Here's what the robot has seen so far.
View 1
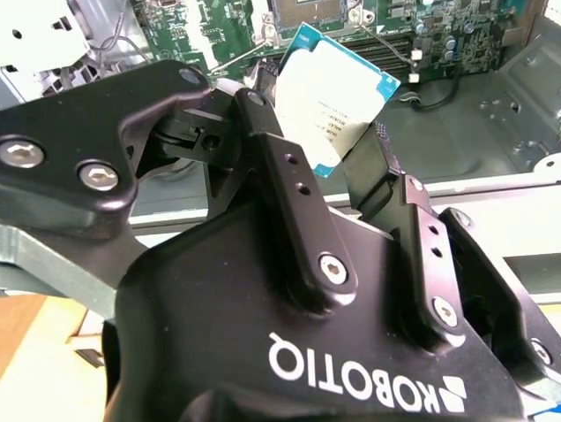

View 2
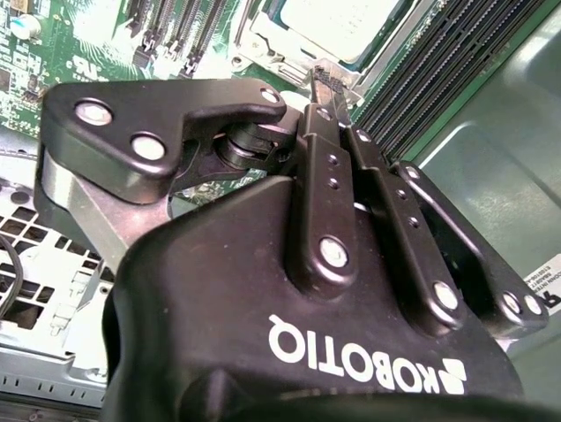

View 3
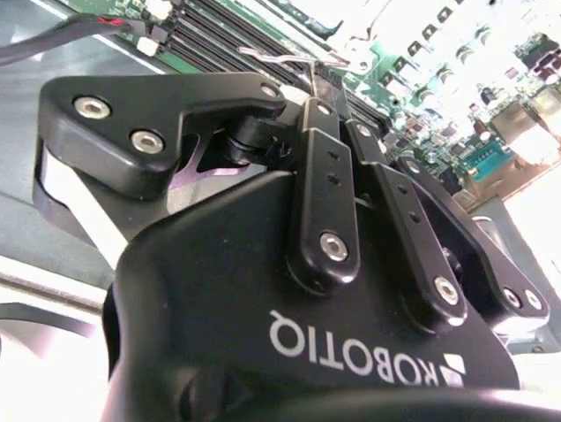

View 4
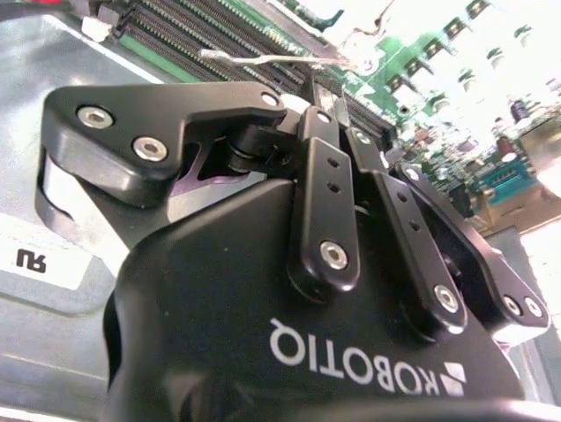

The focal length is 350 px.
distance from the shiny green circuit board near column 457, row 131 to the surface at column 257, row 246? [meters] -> 0.168
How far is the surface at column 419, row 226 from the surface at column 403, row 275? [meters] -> 0.020
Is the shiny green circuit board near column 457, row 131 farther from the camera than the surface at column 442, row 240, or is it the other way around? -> shiny green circuit board near column 457, row 131
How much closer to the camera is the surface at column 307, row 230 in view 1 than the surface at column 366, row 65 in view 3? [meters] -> 0.112
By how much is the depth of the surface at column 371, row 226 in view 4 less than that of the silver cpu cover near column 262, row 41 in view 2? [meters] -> 0.059
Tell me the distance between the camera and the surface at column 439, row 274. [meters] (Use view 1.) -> 0.094
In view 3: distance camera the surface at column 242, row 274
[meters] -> 0.071
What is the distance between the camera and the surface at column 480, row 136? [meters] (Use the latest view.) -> 0.196
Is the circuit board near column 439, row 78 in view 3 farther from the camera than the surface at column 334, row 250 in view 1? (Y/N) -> Y.
